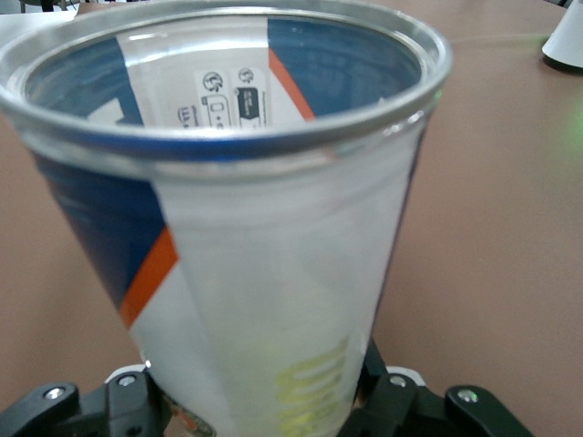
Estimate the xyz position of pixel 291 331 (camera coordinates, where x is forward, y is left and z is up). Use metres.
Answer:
(0.091, 0.001, -0.028)

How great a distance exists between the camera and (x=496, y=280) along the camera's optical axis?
0.896 feet

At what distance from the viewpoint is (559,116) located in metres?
0.457

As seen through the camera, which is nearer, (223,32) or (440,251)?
(223,32)

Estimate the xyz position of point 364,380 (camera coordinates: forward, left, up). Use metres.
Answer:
(0.124, -0.025, -0.056)

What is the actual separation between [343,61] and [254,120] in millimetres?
42

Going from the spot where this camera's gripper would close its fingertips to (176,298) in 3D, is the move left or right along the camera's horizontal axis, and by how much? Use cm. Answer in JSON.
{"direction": "left", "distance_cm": 1.7}

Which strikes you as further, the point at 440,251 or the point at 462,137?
the point at 462,137

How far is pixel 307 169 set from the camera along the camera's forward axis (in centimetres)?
6.9

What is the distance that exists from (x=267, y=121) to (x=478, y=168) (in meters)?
0.314

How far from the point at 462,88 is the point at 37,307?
587mm

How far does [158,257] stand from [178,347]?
0.101 feet

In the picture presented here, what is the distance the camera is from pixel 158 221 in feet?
0.231

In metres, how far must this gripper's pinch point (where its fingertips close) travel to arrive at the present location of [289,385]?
0.064

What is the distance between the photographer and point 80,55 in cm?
10.4

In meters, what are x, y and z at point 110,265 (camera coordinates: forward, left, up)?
(0.082, 0.043, -0.010)

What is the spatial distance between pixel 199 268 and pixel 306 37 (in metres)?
0.099

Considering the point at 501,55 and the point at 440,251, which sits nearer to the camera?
the point at 440,251

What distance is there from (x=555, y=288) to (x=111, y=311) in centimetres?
33.6

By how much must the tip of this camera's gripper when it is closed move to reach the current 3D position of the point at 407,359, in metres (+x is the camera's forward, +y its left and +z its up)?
(0.066, -0.085, -0.028)

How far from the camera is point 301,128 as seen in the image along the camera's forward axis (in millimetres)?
65

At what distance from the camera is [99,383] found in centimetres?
22.3

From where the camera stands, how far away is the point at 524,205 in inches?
13.21

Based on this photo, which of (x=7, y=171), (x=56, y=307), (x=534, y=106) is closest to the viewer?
(x=56, y=307)

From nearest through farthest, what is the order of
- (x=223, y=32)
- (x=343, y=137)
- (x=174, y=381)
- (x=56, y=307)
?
(x=343, y=137) < (x=174, y=381) < (x=223, y=32) < (x=56, y=307)

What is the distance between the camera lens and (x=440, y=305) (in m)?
0.259

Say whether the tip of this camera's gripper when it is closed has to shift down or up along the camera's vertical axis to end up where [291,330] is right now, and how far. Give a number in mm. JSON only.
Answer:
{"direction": "up", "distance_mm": 34}
